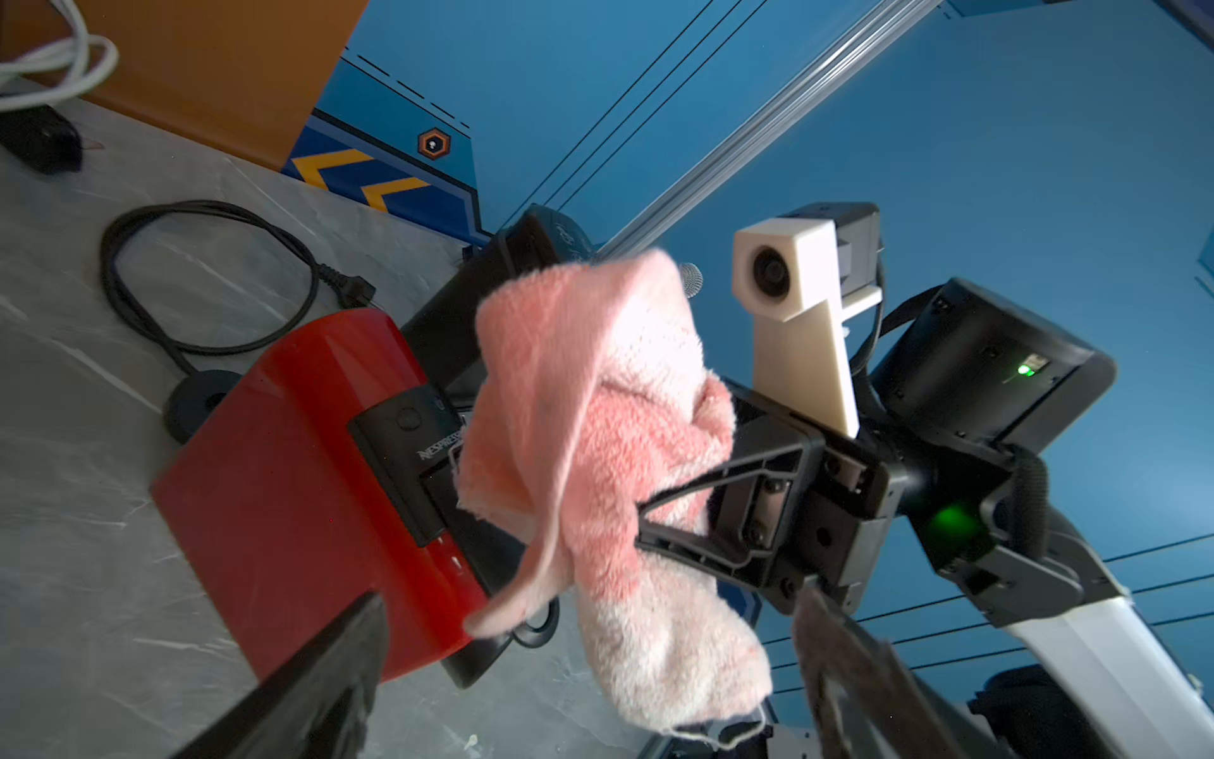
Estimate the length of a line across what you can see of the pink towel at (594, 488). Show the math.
Actual span ~ 13.2 cm
Edges: (563, 266), (627, 719)
Span in pixels = sqrt((627 - 563)**2 + (719 - 266)**2) = 457 px
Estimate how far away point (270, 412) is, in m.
0.233
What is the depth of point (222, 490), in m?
0.261
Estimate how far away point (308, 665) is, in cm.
7.0
